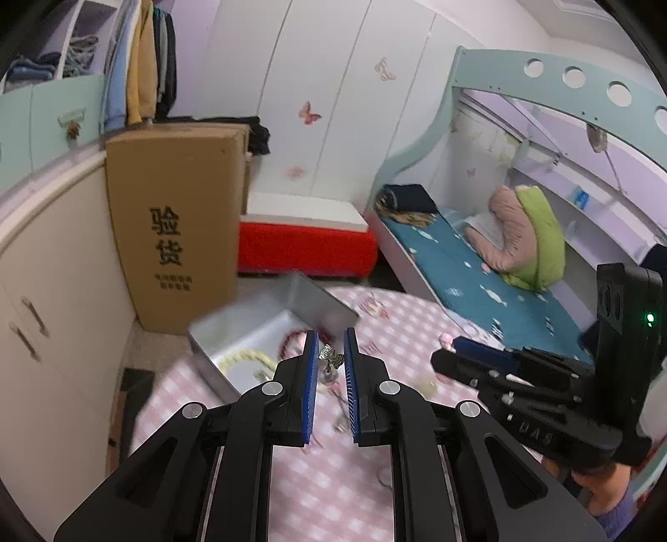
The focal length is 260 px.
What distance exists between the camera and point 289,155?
1.32 m

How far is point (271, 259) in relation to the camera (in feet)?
4.29

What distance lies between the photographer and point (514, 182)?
1.62 metres

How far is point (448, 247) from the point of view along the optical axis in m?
1.35

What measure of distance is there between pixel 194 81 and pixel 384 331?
139.9 cm

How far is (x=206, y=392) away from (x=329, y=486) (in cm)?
14.8

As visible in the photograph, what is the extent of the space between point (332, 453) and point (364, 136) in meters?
1.51

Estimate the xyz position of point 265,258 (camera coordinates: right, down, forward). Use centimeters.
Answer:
(-32.4, -9.9, 128.9)

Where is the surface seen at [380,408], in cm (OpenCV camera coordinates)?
(1.6, 4.1, 7.2)

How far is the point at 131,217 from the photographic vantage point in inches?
24.96

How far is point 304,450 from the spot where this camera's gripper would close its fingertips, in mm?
142

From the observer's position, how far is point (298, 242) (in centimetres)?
127.2

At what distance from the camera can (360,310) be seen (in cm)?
36.4

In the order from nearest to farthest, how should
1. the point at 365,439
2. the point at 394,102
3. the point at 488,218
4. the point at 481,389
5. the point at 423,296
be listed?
the point at 365,439 → the point at 481,389 → the point at 423,296 → the point at 394,102 → the point at 488,218

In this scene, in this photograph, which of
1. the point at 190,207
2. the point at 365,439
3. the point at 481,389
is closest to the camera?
the point at 365,439

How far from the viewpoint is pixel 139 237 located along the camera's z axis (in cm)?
68.5

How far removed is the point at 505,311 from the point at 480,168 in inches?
46.87

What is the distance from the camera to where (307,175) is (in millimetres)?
1421

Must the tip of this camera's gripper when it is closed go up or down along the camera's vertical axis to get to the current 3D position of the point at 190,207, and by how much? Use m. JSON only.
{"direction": "up", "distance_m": 0.249}

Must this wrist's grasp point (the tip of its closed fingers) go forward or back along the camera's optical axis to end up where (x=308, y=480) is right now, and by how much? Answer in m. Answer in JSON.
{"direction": "forward", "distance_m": 0.044}

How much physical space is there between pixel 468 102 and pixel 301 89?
1.09 m

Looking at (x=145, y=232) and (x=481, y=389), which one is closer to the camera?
(x=481, y=389)

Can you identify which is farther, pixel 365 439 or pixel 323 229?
pixel 323 229

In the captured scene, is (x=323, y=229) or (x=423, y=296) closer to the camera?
(x=423, y=296)

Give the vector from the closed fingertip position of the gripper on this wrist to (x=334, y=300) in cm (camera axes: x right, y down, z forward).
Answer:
(0.5, -1.1, 14.1)

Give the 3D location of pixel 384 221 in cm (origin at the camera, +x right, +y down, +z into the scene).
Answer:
(31.7, -32.4, 142.3)

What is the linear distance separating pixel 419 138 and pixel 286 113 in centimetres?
82.5
